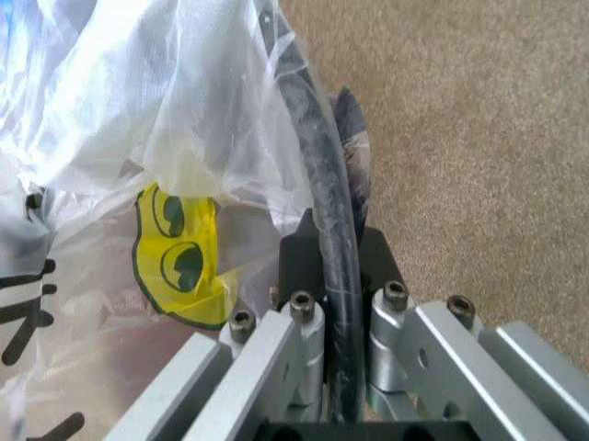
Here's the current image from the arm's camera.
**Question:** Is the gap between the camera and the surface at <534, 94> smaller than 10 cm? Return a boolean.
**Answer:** False

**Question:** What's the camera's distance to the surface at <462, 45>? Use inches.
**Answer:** 13.1 in

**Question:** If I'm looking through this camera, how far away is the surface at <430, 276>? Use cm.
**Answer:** 32.3 cm

